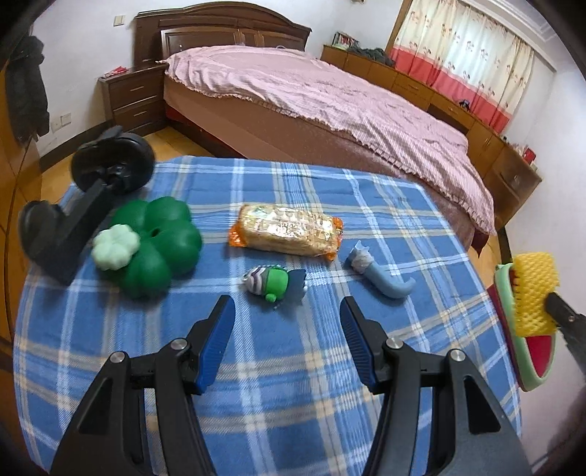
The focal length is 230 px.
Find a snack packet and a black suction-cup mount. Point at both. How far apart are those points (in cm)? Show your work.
Snack packet: pixel (265, 227), depth: about 18.5 cm
Black suction-cup mount: pixel (114, 164), depth: about 15.9 cm
Gap across the image: about 16.2 cm
Depth gap = 18.5 - 15.9 = 2.6 cm
Distance = sqrt(gap across the image^2 + depth gap^2) = sqrt(16.2^2 + 2.6^2) = 16.4 cm
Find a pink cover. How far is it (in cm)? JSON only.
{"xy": [292, 83], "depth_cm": 91.2}
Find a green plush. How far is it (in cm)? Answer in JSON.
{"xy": [169, 248], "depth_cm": 14.8}
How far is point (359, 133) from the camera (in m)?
0.678
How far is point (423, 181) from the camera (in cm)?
60.9
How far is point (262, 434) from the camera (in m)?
0.105
